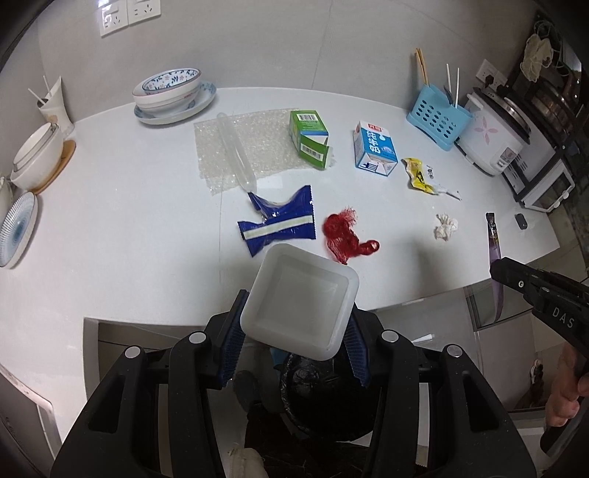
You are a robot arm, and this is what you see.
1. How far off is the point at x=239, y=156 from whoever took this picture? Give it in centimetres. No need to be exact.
Its depth is about 35 centimetres.
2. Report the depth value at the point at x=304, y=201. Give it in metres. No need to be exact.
The depth is 0.27 metres.
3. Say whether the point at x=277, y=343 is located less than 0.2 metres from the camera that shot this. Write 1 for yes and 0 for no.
1
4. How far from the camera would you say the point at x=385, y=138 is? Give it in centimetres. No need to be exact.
37 centimetres from the camera.
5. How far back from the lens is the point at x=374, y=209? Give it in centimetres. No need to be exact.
33 centimetres from the camera.
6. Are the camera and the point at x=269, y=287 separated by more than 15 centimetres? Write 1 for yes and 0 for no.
0
